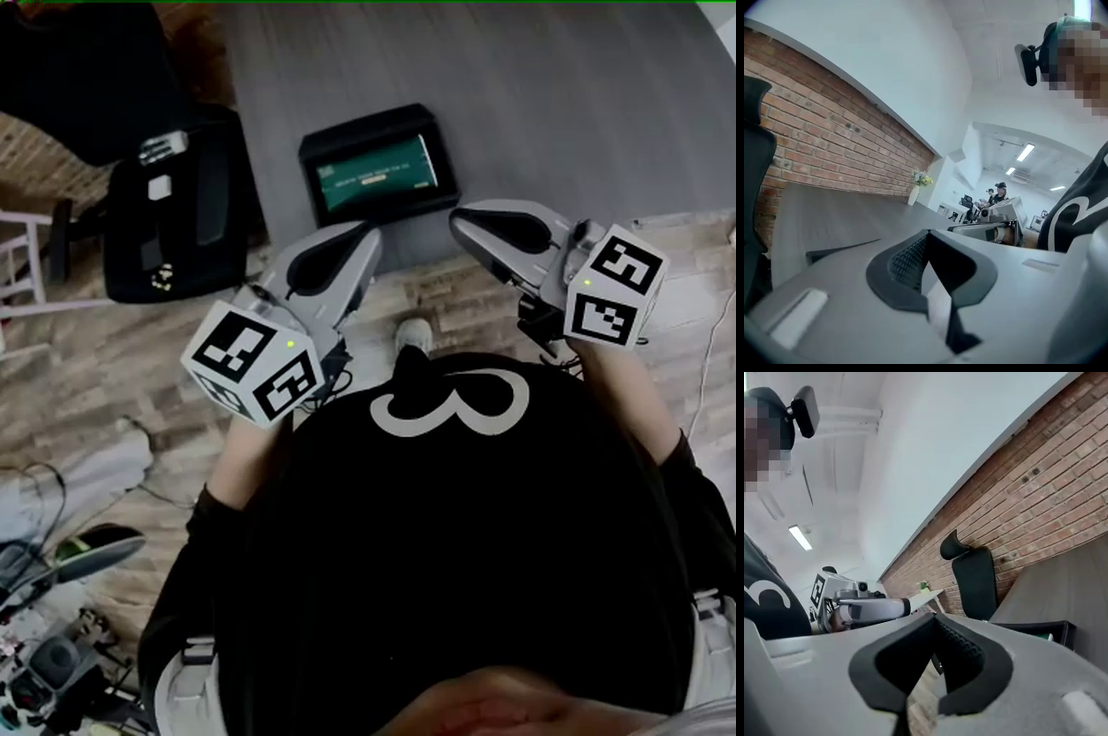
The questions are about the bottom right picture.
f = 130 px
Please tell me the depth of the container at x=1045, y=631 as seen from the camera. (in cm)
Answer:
17.3 cm
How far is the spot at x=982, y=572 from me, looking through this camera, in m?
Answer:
0.790 m
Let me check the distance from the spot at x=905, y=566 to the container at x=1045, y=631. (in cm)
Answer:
201.2 cm
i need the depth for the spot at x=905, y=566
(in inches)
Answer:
83.2 in
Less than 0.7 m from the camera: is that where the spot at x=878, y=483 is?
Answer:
No
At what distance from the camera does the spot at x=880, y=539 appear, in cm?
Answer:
226.6 cm
